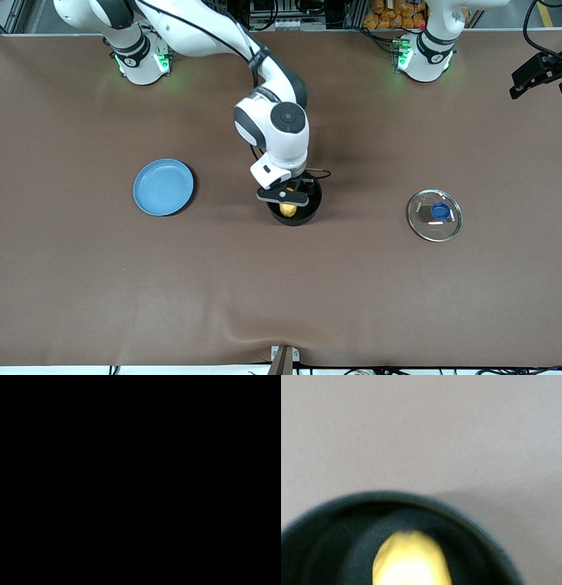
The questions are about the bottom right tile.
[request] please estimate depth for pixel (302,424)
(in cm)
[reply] 30.3 cm.
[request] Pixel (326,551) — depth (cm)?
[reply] 29.1 cm.
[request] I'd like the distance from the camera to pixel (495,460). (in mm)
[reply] 294 mm.
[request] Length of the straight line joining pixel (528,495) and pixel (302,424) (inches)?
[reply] 7.6 in.
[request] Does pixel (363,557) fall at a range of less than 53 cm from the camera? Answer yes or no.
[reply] Yes.
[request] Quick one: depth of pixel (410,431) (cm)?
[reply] 29.8 cm.
